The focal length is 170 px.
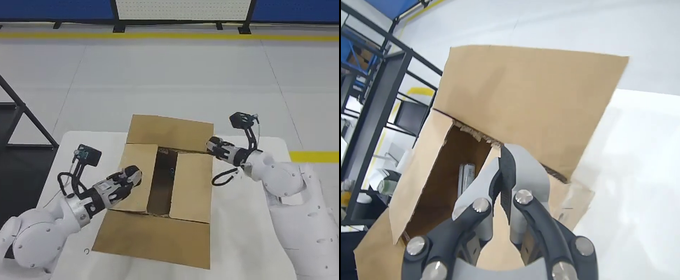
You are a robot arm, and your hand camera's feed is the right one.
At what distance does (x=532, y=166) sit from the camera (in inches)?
3.84

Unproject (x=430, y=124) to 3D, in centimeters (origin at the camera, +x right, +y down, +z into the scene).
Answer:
(-15.2, -2.4, 32.5)

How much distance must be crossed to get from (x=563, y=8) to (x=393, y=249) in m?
1.721

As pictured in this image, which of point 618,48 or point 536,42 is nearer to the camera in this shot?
point 618,48

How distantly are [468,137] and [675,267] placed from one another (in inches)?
16.90

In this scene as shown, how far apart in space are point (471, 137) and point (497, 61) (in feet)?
0.768

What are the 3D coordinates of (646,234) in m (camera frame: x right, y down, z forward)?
(0.195, 0.136, 0.235)

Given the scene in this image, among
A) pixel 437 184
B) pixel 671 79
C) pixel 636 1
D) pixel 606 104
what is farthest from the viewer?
pixel 636 1

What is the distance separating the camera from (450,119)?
0.955ft

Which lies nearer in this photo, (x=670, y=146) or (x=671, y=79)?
(x=670, y=146)

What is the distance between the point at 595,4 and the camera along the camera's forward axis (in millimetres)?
1213

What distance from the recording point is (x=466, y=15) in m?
2.161

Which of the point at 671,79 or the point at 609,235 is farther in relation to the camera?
the point at 671,79

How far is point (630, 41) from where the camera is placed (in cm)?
99.4

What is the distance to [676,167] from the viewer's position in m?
0.239

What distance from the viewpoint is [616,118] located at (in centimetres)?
30.4

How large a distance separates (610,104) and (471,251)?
1.089ft

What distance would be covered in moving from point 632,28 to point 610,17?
18.4 centimetres

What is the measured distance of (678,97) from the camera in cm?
26.0

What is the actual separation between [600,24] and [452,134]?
1.262 m

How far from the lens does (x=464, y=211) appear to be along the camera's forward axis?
7.9 cm

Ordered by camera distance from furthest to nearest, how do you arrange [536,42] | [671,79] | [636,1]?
[536,42]
[636,1]
[671,79]

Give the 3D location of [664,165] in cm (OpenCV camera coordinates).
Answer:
(22.6, 3.9, 24.8)
